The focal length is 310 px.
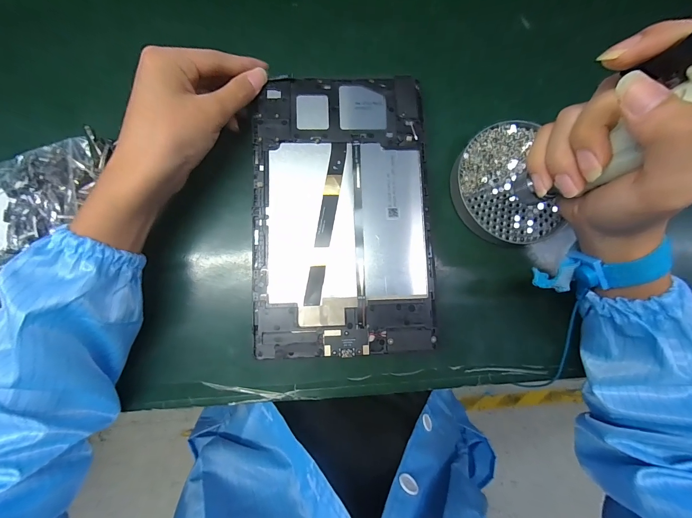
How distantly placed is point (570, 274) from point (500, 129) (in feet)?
0.480

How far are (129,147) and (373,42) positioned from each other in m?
0.262

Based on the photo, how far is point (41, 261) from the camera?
192 mm

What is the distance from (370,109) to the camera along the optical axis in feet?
0.898

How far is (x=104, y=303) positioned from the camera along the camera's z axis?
0.209 meters

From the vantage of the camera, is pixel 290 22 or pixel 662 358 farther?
pixel 290 22

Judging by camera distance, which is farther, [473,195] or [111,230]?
[473,195]

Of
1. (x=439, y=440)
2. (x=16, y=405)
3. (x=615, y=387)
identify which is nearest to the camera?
(x=16, y=405)

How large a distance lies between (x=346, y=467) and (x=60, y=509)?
254mm

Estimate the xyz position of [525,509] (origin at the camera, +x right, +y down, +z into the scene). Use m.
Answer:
(0.592, 0.825, 1.008)

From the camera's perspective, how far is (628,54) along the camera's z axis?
137 millimetres

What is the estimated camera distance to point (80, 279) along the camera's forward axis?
0.194 metres

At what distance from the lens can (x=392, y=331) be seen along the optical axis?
249 mm

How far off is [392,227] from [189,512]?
0.996ft

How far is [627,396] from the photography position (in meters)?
0.237

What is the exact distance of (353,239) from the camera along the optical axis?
259 millimetres

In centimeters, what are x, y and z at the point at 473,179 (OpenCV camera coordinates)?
(11.8, -7.3, 28.3)

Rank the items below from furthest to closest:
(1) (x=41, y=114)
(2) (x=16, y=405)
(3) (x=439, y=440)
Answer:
(3) (x=439, y=440)
(1) (x=41, y=114)
(2) (x=16, y=405)

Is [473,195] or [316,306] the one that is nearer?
[316,306]

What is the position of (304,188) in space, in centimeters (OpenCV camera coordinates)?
(-3.5, -6.0, 26.1)

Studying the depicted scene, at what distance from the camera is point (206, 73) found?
0.766ft

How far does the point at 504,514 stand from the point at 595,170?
1.341 meters

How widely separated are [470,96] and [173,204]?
0.314 m
